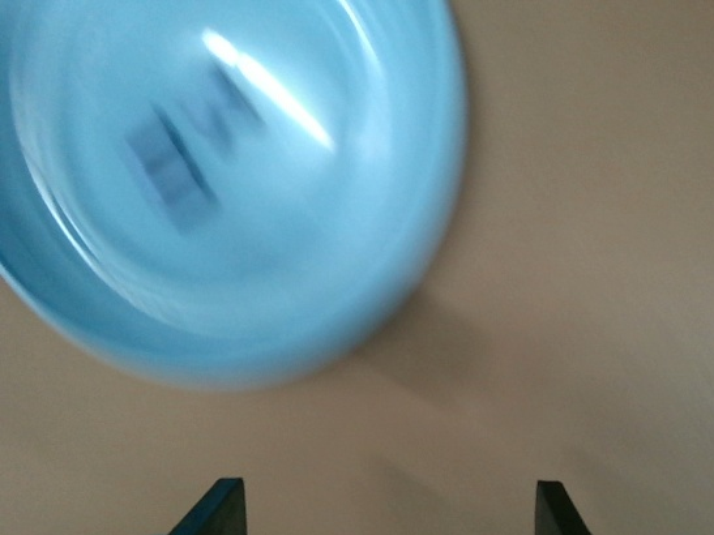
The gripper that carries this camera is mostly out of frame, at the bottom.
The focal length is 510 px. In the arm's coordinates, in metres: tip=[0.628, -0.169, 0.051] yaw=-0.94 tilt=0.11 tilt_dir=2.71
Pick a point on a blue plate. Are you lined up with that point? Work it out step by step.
Blue plate: pixel (230, 175)
Spot straight below the gripper: (409, 444)
Offset right in the image ≈ -0.069 m
Offset up in the image ≈ 0.115 m
Image right, in the arm's axes = (cos(yaw), sin(yaw)) = (cos(-0.94), sin(-0.94)) = (0.590, -0.808)
Image up, in the arm's axes = (-sin(yaw), cos(yaw)) = (0.808, 0.590)
Move = offset right · image right + offset up · image up = -0.069 · (0.590, -0.808) + 0.115 · (0.808, 0.590) = (0.052, 0.124) m
Target = tip + move = (0.628, -0.169) + (0.052, 0.124) = (0.680, -0.045) m
Distance to move = √(0.052² + 0.124²) = 0.134 m
Lined up (within 0.02 m)? 0.134 ≥ 0.02, so no
